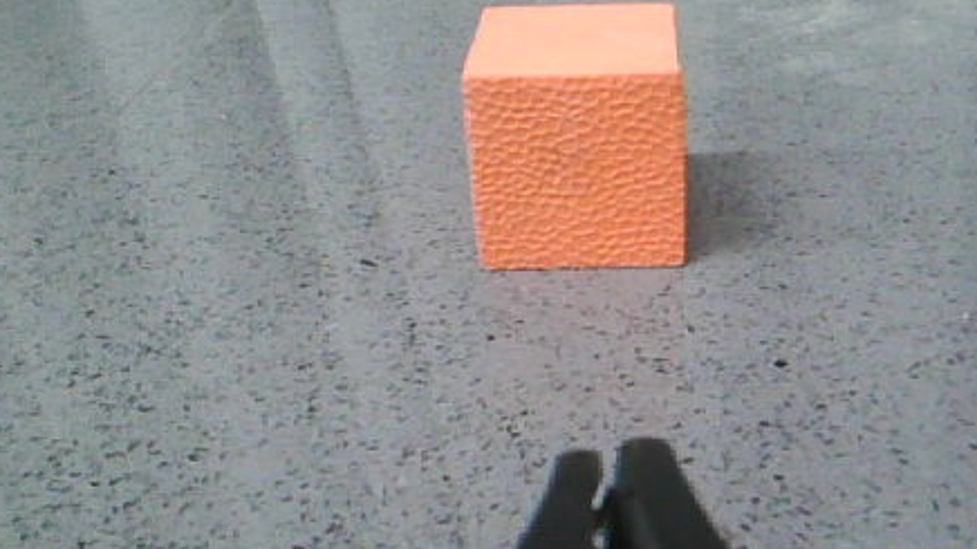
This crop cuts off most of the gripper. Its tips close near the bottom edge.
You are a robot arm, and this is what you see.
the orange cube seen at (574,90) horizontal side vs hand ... Left
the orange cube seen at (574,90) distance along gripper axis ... 18.7 centimeters
